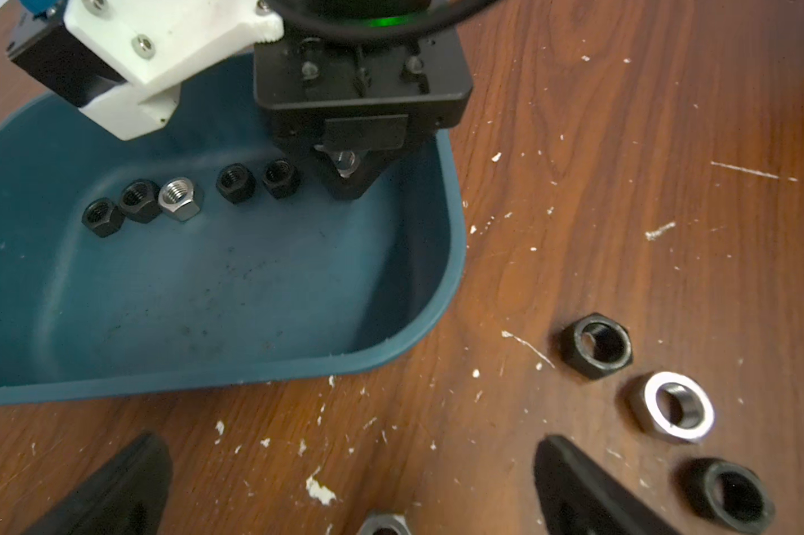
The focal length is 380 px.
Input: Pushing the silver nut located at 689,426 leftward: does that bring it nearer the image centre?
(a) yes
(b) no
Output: (a)
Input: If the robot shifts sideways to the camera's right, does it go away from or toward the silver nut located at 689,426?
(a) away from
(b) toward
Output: (b)
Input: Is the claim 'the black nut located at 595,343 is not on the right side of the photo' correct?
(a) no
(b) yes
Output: (a)
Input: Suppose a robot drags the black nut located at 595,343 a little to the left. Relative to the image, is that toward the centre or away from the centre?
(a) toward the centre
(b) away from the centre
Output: (a)
